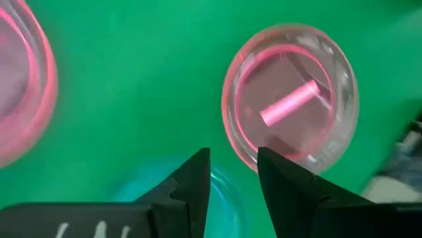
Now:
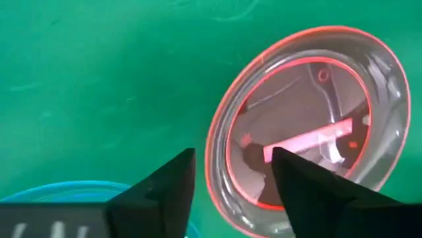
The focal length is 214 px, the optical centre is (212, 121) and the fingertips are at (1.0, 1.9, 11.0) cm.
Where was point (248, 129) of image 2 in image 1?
[247, 101]
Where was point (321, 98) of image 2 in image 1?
[292, 71]
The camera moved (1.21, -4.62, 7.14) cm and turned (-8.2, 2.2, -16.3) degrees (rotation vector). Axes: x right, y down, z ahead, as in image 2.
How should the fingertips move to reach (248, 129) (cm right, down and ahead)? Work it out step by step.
In image 1: (247, 101)
Lens distortion: small
Without the rotation = (247, 101) rotated by (8.2, -2.2, 16.3) degrees = (248, 80)
Disparity in y = 80 - 129 = -49 px
Pixels from centre = 80 - 121 = -41 px
Depth = (focal length × move down - pixels from centre × move ahead) / disparity = (214 × (-4.62) - (-41) × 7.14) / (-49) = (-988.68 - (-292.74)) / (-49) = -695.94 / (-49) = 14.2 cm
Right of the camera = (x - centre x) × depth / focal length = (248 - 212) × 14.2 / 214 = 2.4 cm
Down from the camera = (y - centre y) × depth / focal length = (129 - 121) × 14.2 / 214 = 0.5 cm
Offset = (right, down, depth) - fingertips = (2.4, 0.5, 14.2) - (1.0, 1.9, 11.0) = (1.4, -1.4, 3.2) cm
Would the fingertips close on that exact spot? no
